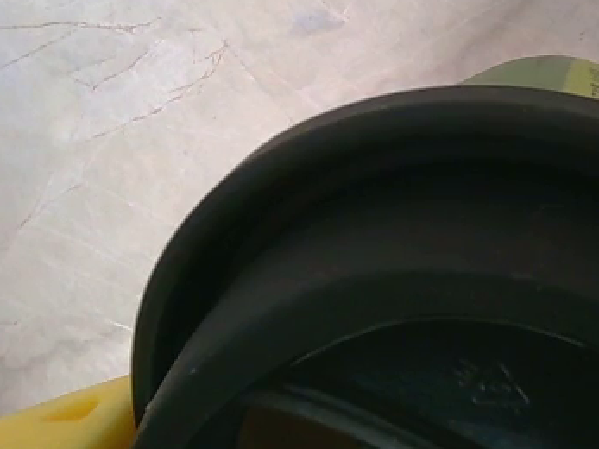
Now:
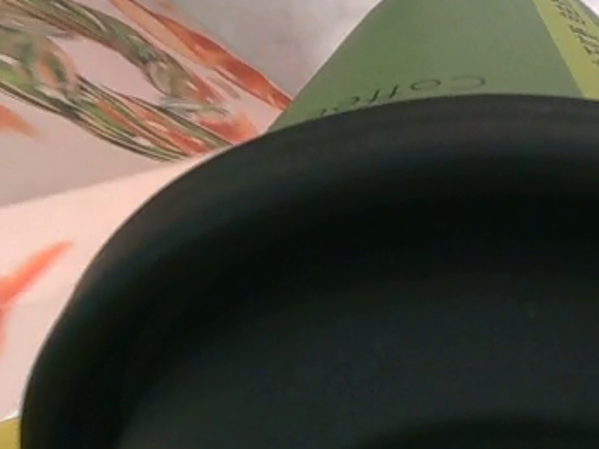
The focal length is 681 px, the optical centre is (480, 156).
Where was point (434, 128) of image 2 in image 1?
moved
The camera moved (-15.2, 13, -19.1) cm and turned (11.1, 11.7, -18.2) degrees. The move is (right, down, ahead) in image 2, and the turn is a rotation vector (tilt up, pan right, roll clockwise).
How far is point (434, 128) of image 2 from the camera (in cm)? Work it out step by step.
Match in image 1: it moved, so can't triangulate
Estimated depth: about 5.6 cm
